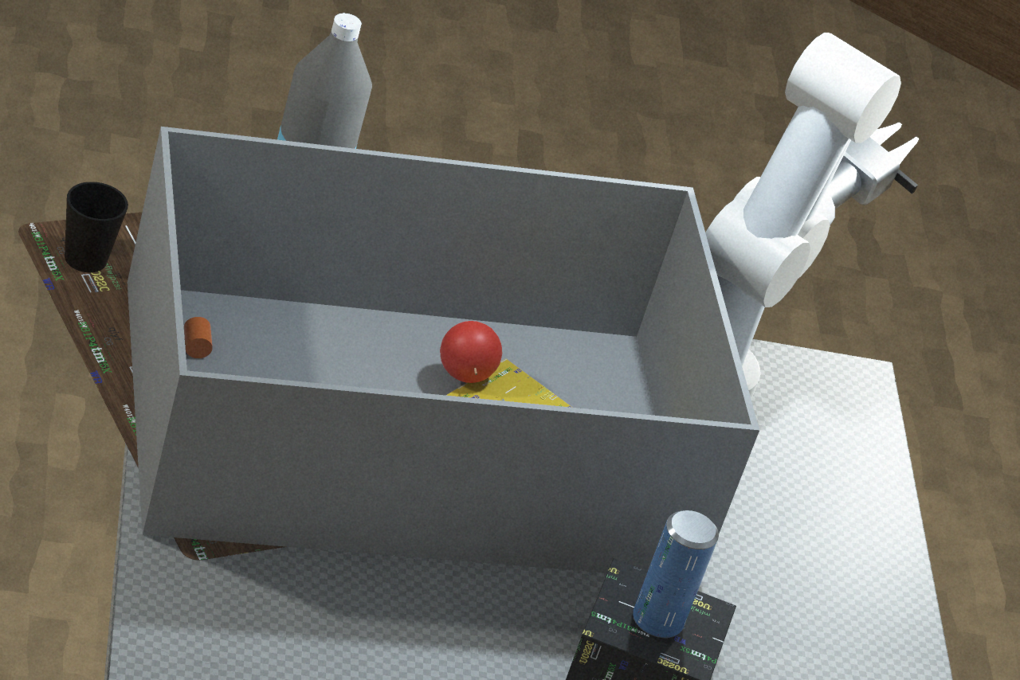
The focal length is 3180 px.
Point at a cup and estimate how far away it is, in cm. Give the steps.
Position in the image: (92, 224)
Endpoints: (94, 271), (98, 182)
Span in pixels = √((98 − 94)² + (271 − 182)²) = 89 px
True span ≈ 9.9 cm
Distance = focal length × true span ÷ span in pixels = 3180 × 9.9 ÷ 89 = 353.7 cm
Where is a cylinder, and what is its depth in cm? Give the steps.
Position in the image: (198, 338)
Endpoints: (196, 317), (199, 357)
Span in pixels = √((199 − 196)² + (357 − 317)²) = 40 px
True span ≈ 4.5 cm
Distance = focal length × true span ÷ span in pixels = 3180 × 4.5 ÷ 40 = 357.8 cm
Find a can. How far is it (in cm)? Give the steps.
Position in the image: (675, 573)
Endpoints: (650, 564), (699, 583)
Span in pixels = √((699 − 650)² + (583 − 564)²) = 53 px
True span ≈ 5.2 cm
Distance = focal length × true span ÷ span in pixels = 3180 × 5.2 ÷ 53 = 312.0 cm
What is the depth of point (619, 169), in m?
5.568
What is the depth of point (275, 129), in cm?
541.3
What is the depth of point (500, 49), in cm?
576.0
